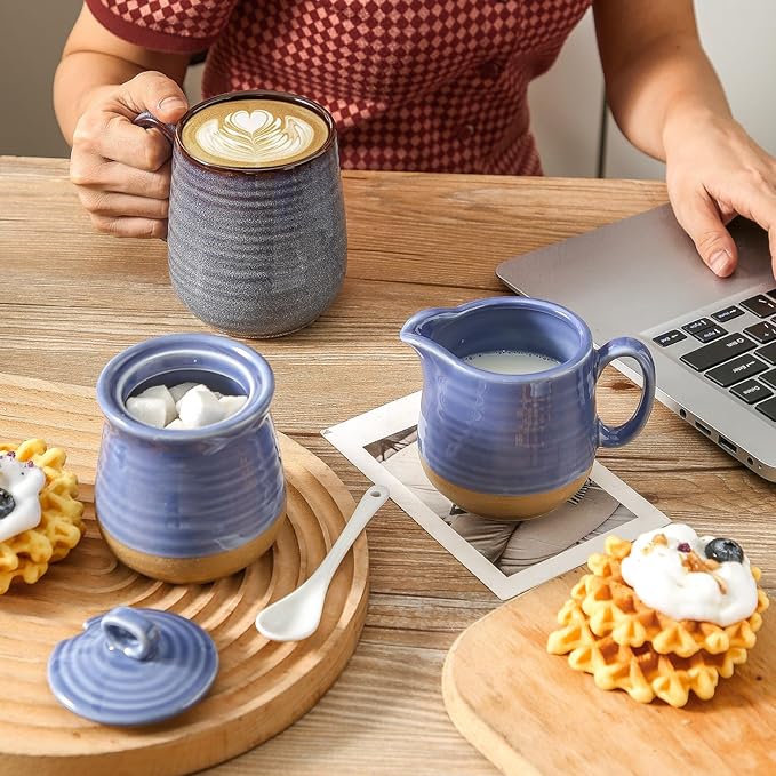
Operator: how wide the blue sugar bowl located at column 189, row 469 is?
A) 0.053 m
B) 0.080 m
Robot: B
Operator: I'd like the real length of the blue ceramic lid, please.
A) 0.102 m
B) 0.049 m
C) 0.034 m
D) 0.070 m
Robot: D
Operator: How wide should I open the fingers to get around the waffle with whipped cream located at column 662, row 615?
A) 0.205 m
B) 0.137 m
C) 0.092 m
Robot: C
